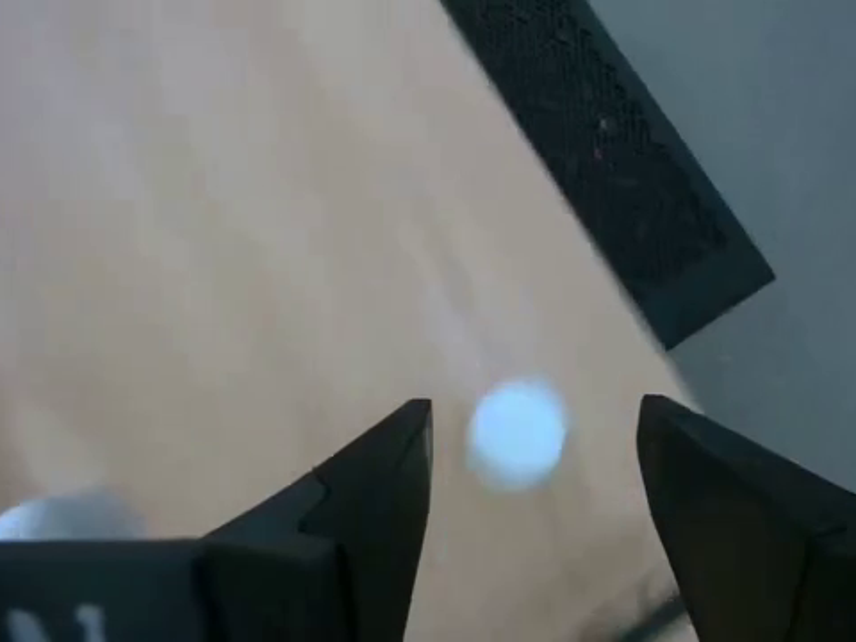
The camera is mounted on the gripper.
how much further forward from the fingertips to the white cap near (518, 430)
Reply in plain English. Around 4.5 cm forward.
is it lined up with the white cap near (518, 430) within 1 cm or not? Nope
